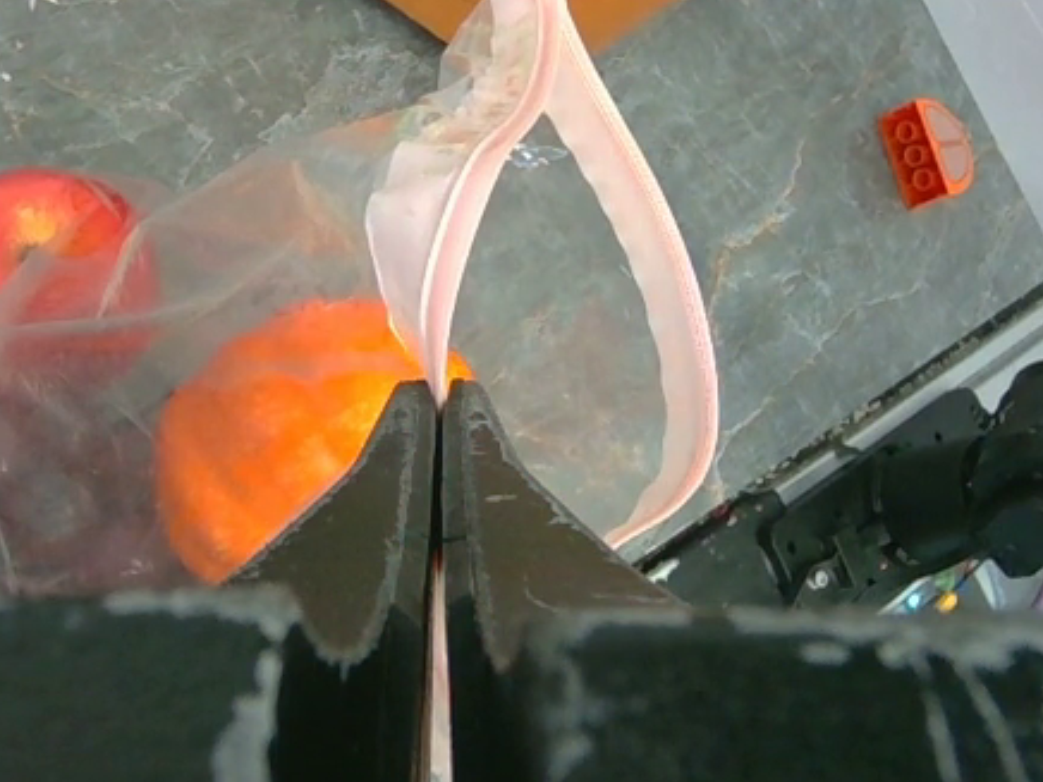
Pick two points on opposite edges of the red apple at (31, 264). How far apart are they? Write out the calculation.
Physical size ≈ 6.5 cm
Edges: (29, 168), (35, 371)
Apparent size = √((35 − 29)² + (371 − 168)²) = 203 px
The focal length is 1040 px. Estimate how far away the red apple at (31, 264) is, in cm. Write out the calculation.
Distance from the camera = focal length × physical size ÷ apparent size = 1040 × 6.5 ÷ 203 = 33.3 cm
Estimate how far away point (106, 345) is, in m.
0.32
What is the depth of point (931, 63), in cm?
71.7
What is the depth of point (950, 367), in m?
0.63
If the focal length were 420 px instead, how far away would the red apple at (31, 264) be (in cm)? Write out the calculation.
Distance from the camera = focal length × physical size ÷ apparent size = 420 × 6.5 ÷ 203 = 13.4 cm
